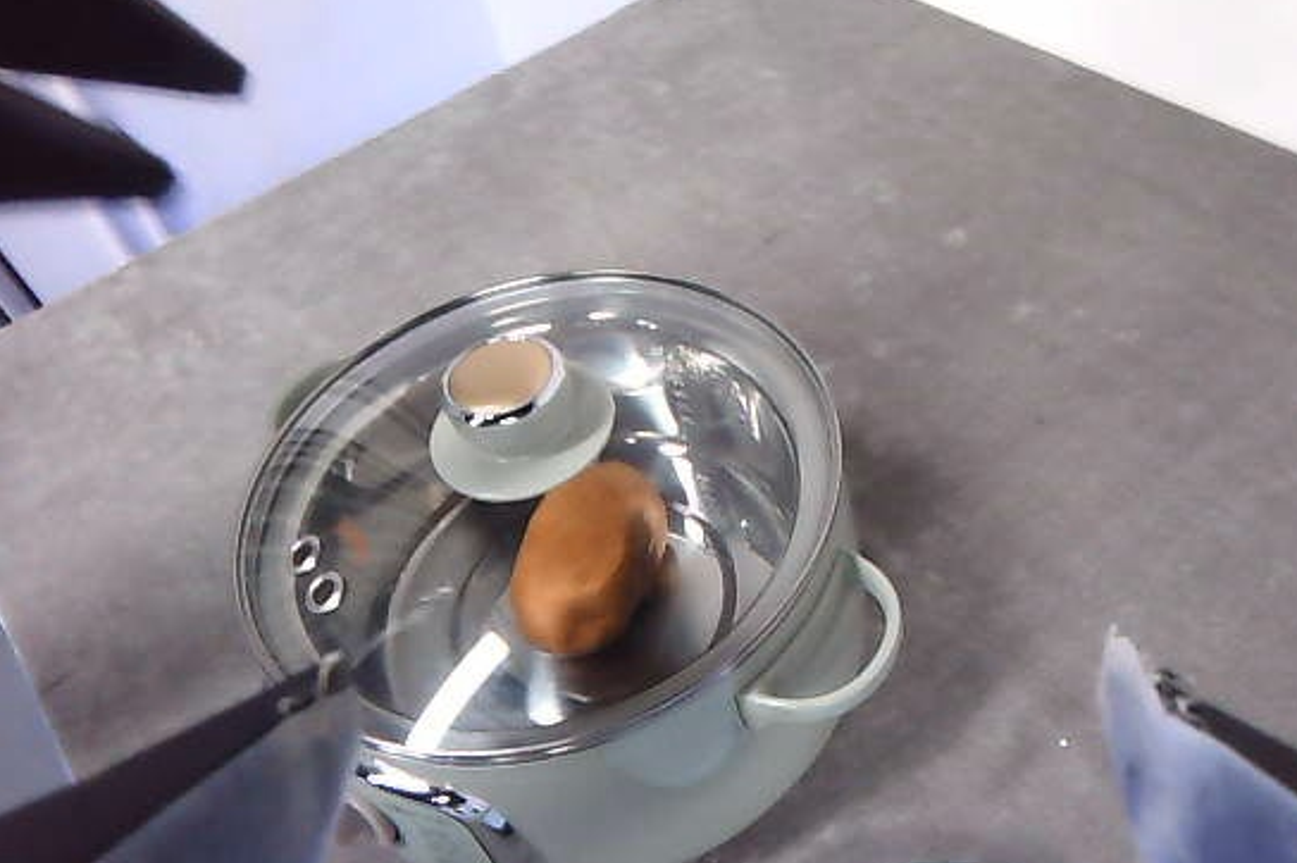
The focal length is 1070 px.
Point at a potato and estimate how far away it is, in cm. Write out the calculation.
Position in the image: (594, 539)
Endpoints: (555, 651), (623, 463)
Apparent size = sqrt((623 - 555)^2 + (651 - 463)^2) = 200 px
Actual size ≈ 8.6 cm
Depth = focal length * actual size / apparent size = 1070 * 8.6 / 200 = 46.0 cm
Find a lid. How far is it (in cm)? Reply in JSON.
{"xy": [373, 570], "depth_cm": 46.5}
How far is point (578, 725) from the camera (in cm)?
35.7
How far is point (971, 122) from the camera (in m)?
0.754
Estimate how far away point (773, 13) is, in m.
0.886
